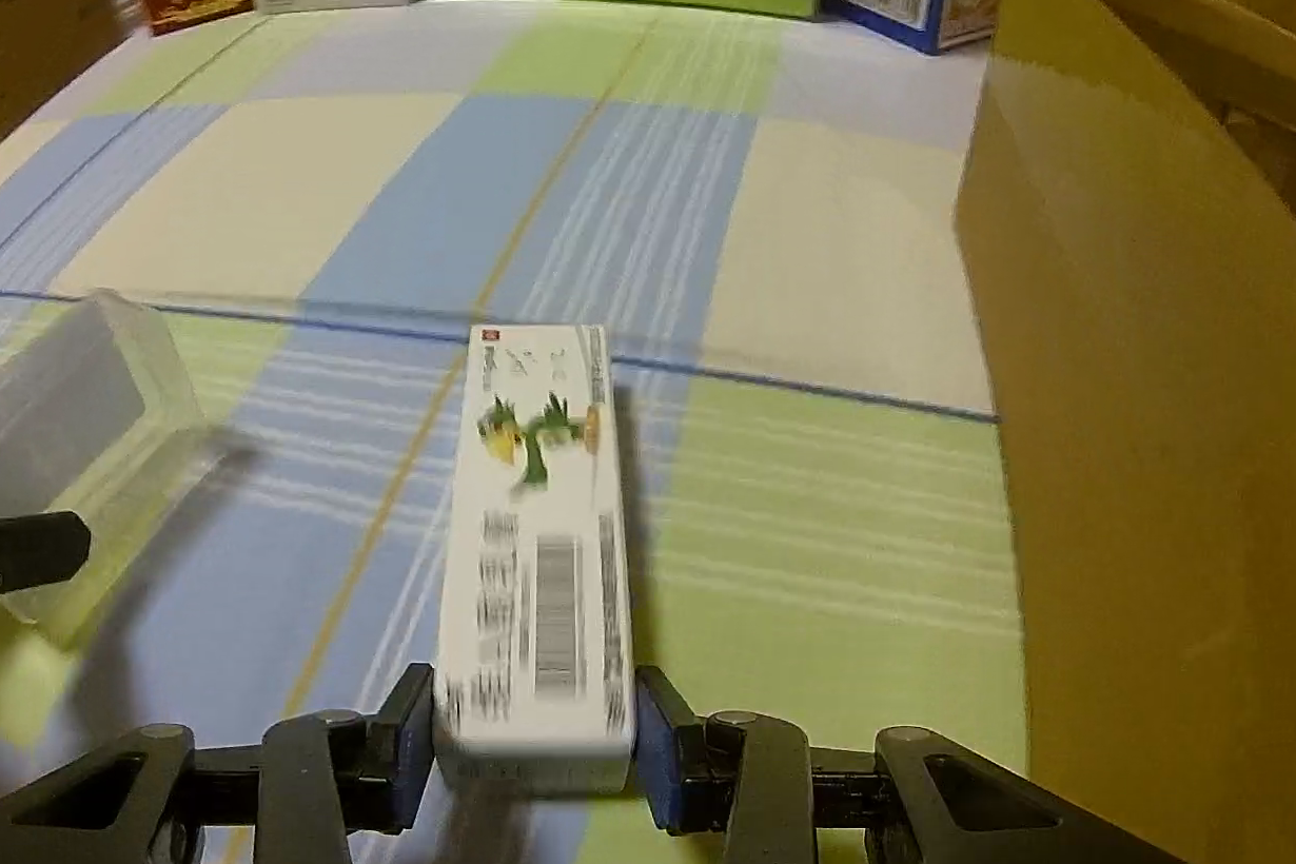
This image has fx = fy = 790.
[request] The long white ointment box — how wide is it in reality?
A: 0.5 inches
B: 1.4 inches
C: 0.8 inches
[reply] B
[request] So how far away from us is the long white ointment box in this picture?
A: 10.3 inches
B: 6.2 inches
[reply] B
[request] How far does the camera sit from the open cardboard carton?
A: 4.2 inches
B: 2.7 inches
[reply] A
